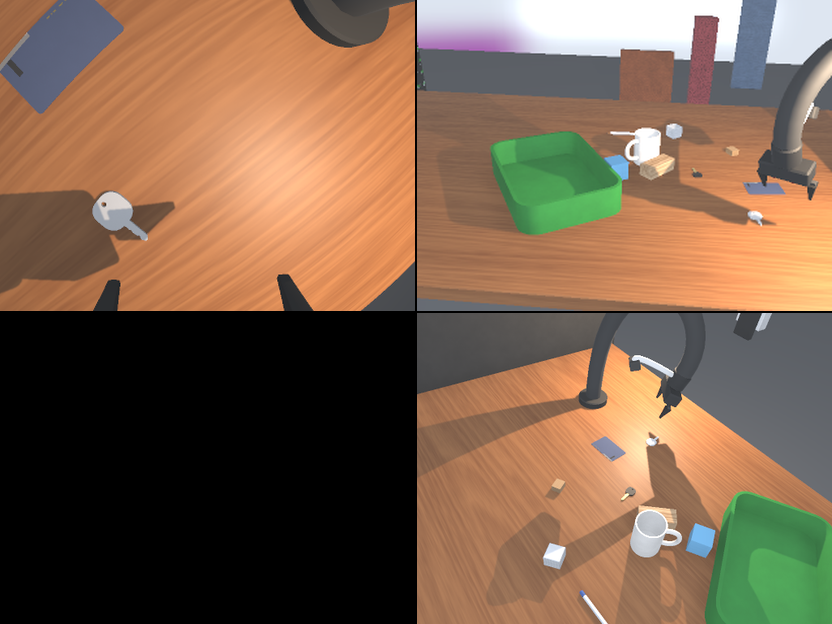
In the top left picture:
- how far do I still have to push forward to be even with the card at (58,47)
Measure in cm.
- About 12 centimetres, forward only.
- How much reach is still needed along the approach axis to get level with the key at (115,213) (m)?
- 0.08 metres.
